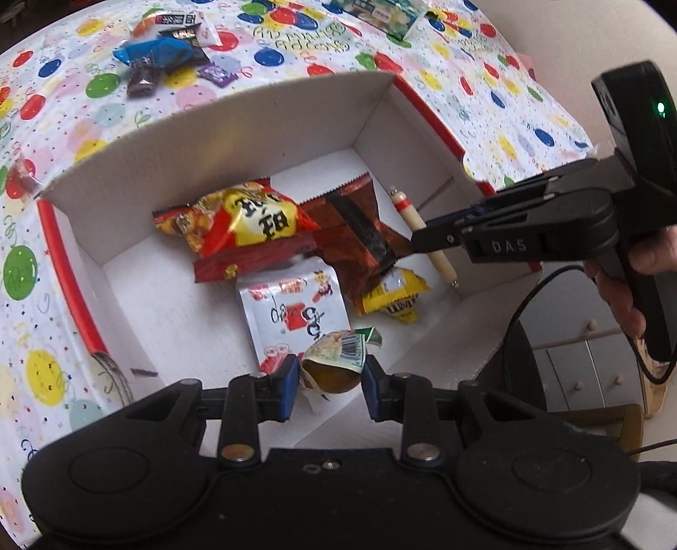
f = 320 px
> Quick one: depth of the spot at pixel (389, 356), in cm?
Approx. 26.8 centimeters
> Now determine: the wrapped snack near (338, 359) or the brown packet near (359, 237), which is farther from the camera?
The brown packet
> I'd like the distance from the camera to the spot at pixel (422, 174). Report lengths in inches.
Approx. 10.5 inches
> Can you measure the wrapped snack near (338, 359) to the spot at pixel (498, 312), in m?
Approx. 0.149 meters
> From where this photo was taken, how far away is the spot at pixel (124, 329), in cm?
Approx. 18.6 centimeters
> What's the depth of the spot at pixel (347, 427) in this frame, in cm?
Approx. 20.9 centimeters
